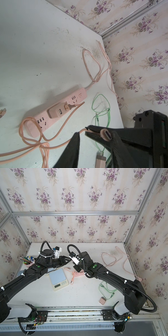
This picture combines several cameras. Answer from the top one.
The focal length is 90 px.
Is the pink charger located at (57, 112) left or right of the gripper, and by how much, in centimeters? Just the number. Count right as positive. -9.7
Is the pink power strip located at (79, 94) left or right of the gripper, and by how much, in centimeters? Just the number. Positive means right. -6.5
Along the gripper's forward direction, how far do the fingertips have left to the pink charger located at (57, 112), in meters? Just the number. 0.120
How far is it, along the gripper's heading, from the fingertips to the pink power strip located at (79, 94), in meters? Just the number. 0.250
